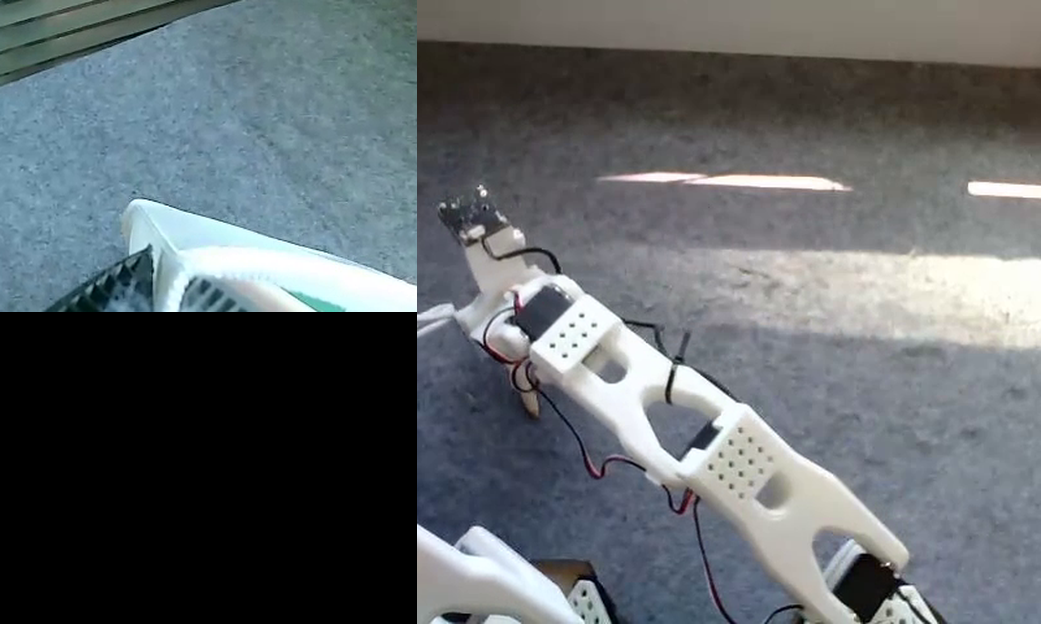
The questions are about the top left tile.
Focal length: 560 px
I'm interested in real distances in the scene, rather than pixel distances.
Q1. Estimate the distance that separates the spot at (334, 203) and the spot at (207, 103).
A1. 12.3cm

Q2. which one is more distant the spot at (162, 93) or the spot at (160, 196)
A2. The spot at (162, 93)

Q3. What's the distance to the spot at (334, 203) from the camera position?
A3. 37.5cm

